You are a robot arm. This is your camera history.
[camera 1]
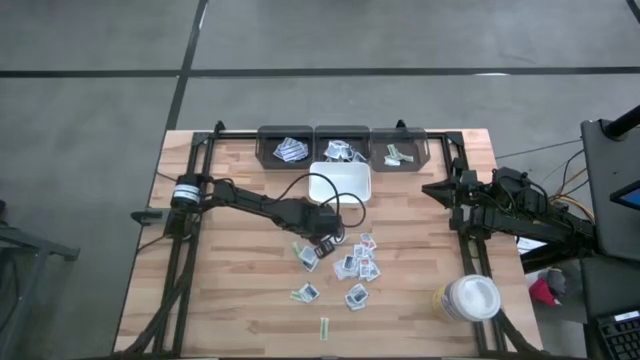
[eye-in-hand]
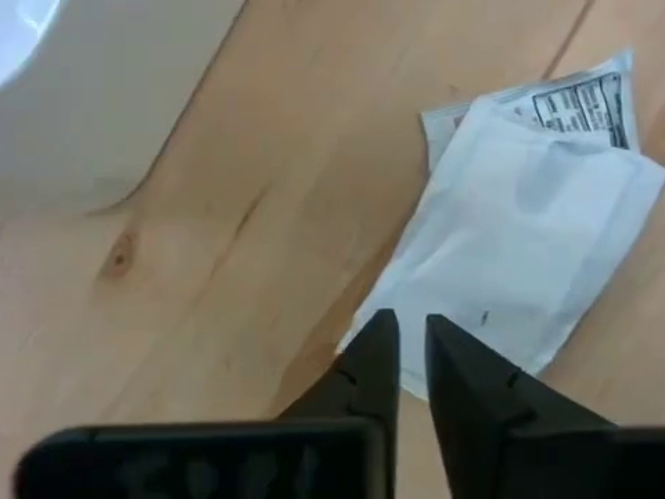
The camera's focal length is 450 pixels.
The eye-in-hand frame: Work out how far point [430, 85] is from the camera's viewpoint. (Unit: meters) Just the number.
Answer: 0.131
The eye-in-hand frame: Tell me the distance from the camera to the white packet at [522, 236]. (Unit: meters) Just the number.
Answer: 0.125
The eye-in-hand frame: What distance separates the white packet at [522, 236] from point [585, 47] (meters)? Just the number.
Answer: 0.058
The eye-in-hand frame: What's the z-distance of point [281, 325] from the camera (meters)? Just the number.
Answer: 0.142
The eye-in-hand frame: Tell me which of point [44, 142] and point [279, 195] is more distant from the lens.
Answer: point [279, 195]
